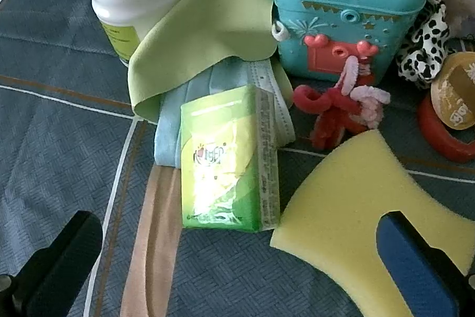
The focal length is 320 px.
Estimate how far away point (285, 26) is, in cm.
16.8
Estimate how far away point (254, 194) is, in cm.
13.4
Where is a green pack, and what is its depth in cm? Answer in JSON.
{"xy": [229, 152], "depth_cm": 14.2}
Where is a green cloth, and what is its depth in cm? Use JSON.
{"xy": [223, 19], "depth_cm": 18.1}
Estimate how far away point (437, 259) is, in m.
0.080
